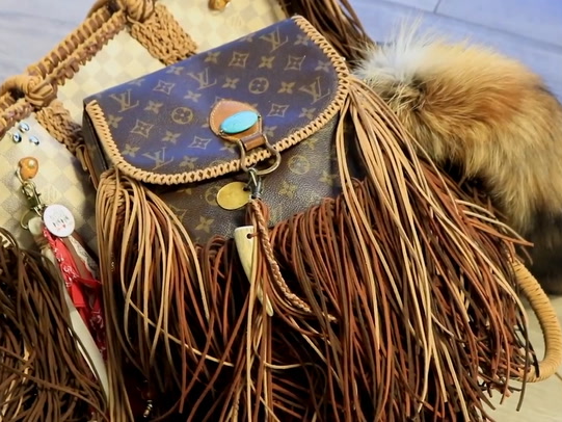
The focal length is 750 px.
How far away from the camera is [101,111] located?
2.19 feet

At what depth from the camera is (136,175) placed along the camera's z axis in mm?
635

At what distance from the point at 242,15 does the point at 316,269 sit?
33 cm

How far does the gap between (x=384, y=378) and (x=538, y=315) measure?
0.26m

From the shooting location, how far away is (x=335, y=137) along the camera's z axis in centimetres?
68

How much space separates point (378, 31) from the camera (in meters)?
1.21

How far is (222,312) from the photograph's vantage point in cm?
61

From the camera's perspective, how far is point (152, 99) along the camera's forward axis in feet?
2.23

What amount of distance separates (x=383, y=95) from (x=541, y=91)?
149mm

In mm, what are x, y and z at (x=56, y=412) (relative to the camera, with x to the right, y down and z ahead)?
(-197, 177, 658)

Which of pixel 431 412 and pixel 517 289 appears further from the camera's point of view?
pixel 517 289

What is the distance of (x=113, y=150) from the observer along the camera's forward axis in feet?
2.13

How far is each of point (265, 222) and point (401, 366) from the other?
0.16m

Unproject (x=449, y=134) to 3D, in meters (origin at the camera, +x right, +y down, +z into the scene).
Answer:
(0.16, -0.07, 0.70)

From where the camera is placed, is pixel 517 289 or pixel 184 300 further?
pixel 517 289

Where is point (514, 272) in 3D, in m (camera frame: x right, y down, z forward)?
(0.22, 0.06, 0.73)

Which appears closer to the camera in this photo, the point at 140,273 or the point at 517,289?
the point at 140,273

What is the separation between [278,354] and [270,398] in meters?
0.04

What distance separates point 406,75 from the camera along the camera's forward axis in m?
0.72

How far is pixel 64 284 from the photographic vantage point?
67 cm

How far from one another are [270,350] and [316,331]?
0.04 metres
